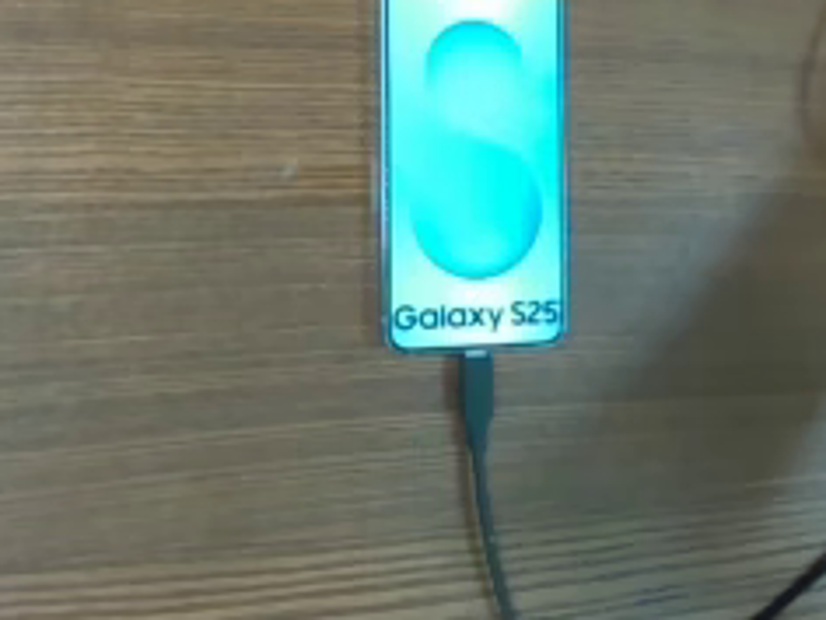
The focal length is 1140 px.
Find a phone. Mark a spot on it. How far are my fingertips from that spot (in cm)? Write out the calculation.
Where the fingertips would meet: at (457, 582), depth ≈ 9.5 cm
Phone: at (470, 1), depth ≈ 41.9 cm
Forward = object depth - fingertip depth = 41.9 - 9.5 = 32.4 cm
Right of the fingertips ≈ 0.2 cm
Down from the fingertips ≈ -10.0 cm
Straight-line distance = sqrt(forward^2 + right^2 + down^2) = sqrt(32.4^2 + 0.2^2 + (-10.0)^2) = 33.9 cm
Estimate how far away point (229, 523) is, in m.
0.389
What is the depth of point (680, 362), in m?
0.455
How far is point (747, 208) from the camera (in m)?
0.468
